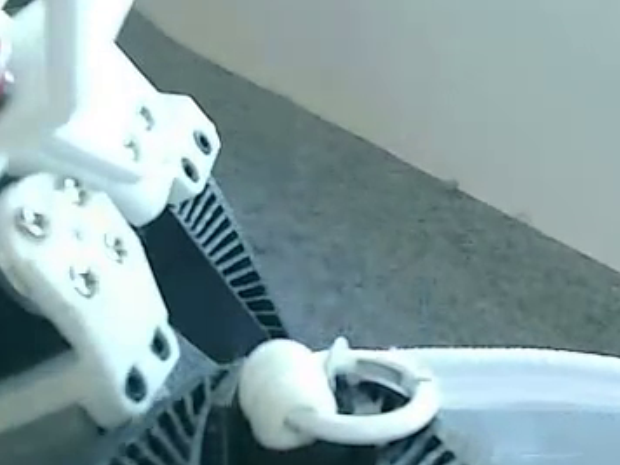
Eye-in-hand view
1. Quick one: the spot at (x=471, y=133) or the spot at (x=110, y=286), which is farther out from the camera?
The spot at (x=471, y=133).
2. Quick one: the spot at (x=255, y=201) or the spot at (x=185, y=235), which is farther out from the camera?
The spot at (x=255, y=201).
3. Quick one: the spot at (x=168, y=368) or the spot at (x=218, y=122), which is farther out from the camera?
The spot at (x=218, y=122).
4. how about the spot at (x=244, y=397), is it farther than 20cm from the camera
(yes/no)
No.
